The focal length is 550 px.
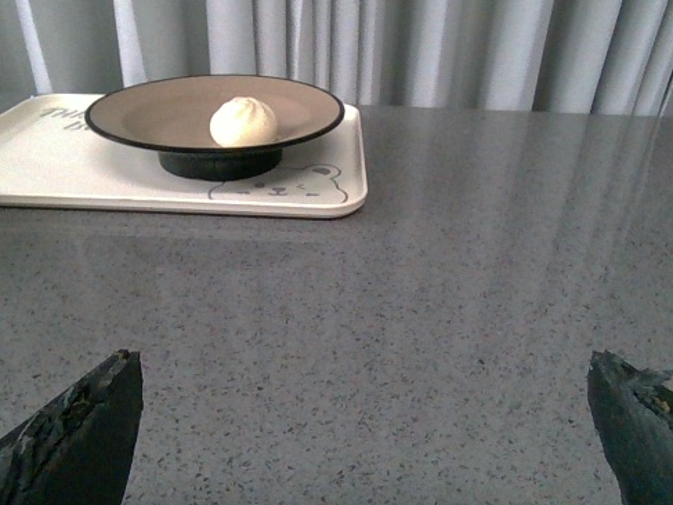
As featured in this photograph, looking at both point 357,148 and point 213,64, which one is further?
point 213,64

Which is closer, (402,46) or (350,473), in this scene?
(350,473)

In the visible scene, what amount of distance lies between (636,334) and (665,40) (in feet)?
1.594

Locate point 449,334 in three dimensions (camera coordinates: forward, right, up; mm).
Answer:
(312, 63, -46)

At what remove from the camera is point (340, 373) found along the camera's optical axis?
0.280 metres

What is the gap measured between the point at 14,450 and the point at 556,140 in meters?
0.627

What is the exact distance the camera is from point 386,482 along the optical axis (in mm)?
227

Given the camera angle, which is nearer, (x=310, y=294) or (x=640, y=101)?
(x=310, y=294)

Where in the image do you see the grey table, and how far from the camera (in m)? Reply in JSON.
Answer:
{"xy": [447, 307], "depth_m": 0.334}

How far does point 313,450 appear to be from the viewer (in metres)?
0.239

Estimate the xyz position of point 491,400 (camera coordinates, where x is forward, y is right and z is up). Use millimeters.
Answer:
(270, 74, -72)

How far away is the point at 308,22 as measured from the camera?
0.639 m

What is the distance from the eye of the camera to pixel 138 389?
101 millimetres

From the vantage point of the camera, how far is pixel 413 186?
0.483m

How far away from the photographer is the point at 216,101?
0.578 metres

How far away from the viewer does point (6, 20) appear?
0.669 metres

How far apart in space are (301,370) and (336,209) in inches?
6.34

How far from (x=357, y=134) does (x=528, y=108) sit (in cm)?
28.1
